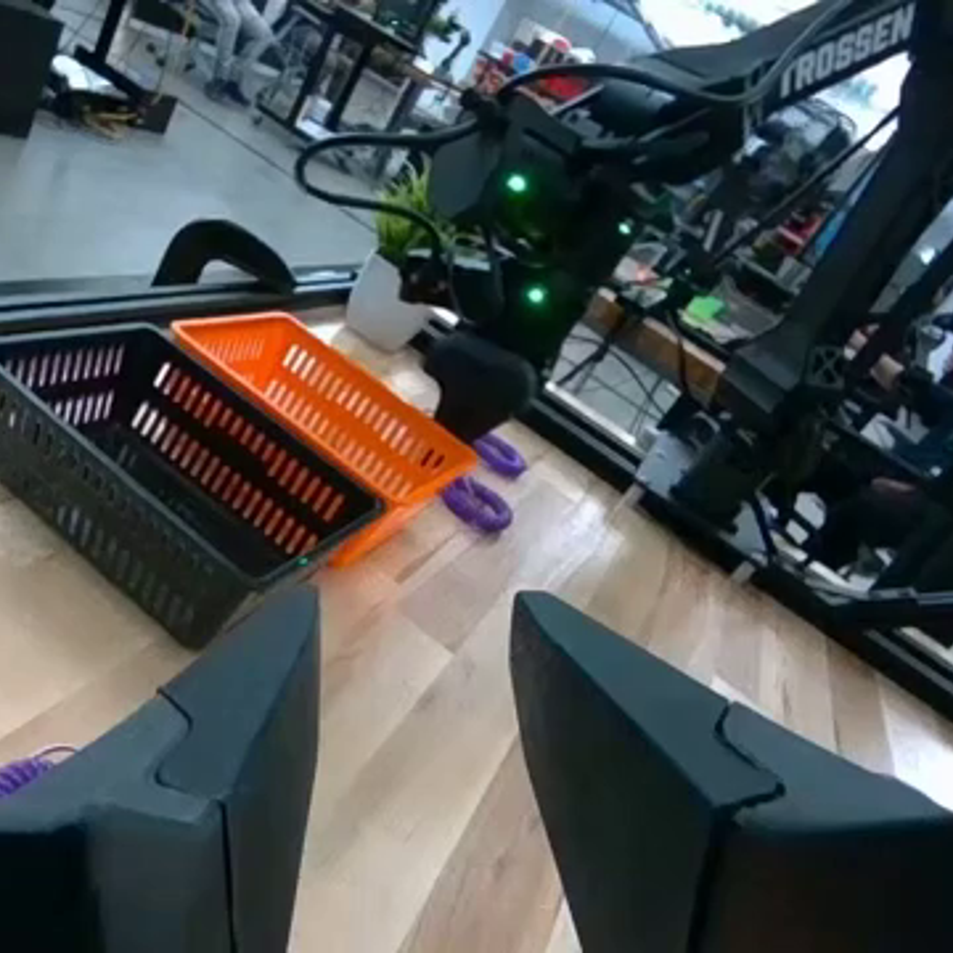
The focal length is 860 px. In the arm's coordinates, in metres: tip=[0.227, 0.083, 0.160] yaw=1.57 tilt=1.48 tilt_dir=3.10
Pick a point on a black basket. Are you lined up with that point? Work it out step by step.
Black basket: at (123, 419)
Where the gripper would land if it went straight down: below the image
Error right in the image ≈ -0.072 m
Error up in the image ≈ 0.311 m
Image right, in the arm's axes = (cos(yaw), sin(yaw)) = (cos(1.57), sin(1.57)) = (0.001, 1.000)
Image up, in the arm's axes = (-sin(yaw), cos(yaw)) = (-1.000, 0.001)
Move = error right × image right + error up × image up = -0.072 × (0.001, 1.000) + 0.311 × (-1.000, 0.001) = (-0.311, -0.072) m
New position = tip + move = (0.227, 0.083) + (-0.311, -0.072) = (-0.084, 0.011) m
Length of the move = √((-0.311)² + (-0.072)²) = 0.319 m
Lined up (within 0.02 m)? 0.319 ≥ 0.02, so no
